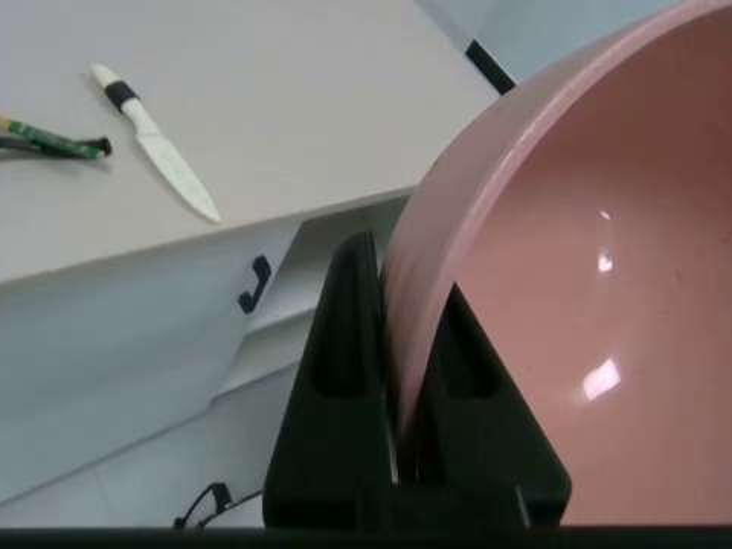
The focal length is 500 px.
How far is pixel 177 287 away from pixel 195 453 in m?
0.671

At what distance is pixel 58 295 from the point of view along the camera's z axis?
0.393 meters

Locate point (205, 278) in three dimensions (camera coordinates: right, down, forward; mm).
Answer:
(-168, 4, 514)

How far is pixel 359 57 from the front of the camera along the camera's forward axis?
2.307 feet

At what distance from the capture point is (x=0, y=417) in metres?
0.515

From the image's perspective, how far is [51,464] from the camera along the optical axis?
28.84 inches

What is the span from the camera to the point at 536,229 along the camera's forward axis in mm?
158

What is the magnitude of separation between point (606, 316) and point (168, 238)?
1.132 ft

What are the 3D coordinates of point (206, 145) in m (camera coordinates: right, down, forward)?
(-0.157, -0.127, 0.486)

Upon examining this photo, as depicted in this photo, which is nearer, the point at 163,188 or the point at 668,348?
the point at 668,348

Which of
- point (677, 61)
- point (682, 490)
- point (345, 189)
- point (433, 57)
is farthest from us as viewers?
point (433, 57)

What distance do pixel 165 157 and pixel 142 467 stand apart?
77.4cm

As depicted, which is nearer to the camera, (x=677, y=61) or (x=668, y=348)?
(x=677, y=61)

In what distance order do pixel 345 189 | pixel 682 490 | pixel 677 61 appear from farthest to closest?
1. pixel 345 189
2. pixel 682 490
3. pixel 677 61

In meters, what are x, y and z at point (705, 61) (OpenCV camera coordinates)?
(0.082, -0.052, 0.123)

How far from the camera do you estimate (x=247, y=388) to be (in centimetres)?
114.9

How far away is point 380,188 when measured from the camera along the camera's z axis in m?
0.559

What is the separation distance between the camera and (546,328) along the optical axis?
16.8 cm

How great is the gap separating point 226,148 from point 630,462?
1.448 feet

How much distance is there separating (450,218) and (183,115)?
482 mm

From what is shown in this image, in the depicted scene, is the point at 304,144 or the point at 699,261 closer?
the point at 699,261

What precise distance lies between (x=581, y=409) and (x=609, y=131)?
91mm

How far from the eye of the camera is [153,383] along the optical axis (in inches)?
27.25
